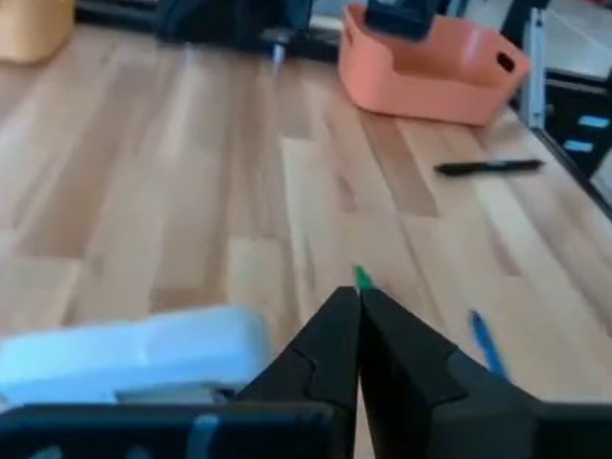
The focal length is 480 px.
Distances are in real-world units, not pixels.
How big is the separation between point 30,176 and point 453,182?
0.349 meters

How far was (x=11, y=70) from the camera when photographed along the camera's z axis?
45.0 cm

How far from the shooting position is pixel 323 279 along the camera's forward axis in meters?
0.318

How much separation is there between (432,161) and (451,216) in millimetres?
85

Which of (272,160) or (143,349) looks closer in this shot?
(143,349)

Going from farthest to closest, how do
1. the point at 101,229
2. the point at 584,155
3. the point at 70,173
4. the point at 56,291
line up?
1. the point at 584,155
2. the point at 70,173
3. the point at 101,229
4. the point at 56,291

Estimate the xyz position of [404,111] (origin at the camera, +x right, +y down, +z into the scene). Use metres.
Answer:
(0.108, -0.128, 0.516)

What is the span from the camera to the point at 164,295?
0.932 feet

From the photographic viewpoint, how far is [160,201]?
0.347 metres

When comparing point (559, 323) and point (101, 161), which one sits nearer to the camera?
point (559, 323)

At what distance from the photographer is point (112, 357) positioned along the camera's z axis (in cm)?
20.0

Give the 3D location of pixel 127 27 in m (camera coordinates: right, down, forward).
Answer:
(-0.211, -0.240, 0.570)

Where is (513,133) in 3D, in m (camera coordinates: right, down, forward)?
(0.248, -0.114, 0.558)

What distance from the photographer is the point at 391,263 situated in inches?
13.46

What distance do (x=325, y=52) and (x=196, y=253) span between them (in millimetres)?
389

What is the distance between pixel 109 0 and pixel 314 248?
45.4 cm

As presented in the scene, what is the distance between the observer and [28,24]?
1.438 feet

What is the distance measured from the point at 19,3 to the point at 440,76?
1.534ft

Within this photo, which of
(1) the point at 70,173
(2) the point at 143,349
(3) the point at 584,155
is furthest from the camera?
(3) the point at 584,155

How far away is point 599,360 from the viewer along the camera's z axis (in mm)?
307

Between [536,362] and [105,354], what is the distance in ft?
0.819

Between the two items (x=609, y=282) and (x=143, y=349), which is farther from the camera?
(x=609, y=282)

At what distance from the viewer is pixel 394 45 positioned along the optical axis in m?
0.589
